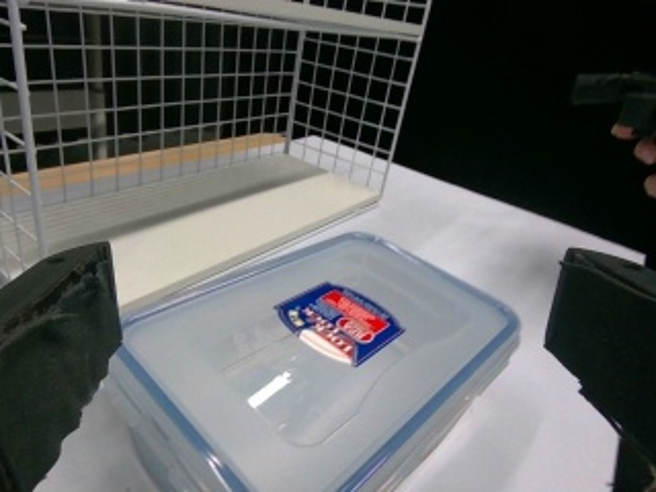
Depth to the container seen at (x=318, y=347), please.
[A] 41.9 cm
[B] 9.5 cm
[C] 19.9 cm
C

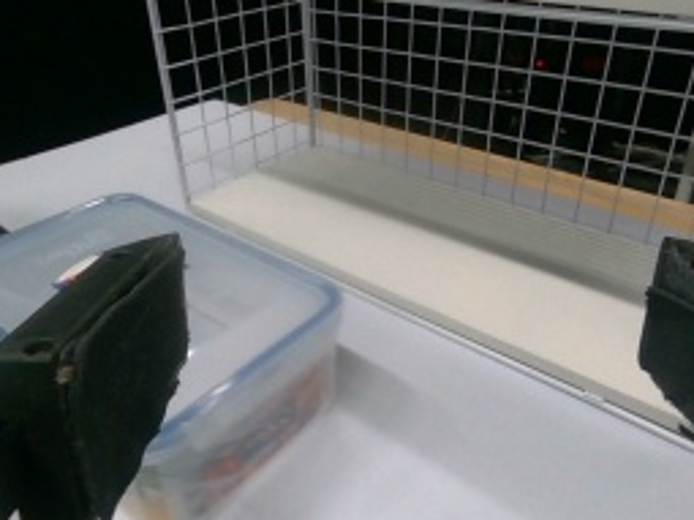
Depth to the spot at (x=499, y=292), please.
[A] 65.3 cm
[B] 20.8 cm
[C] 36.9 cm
C

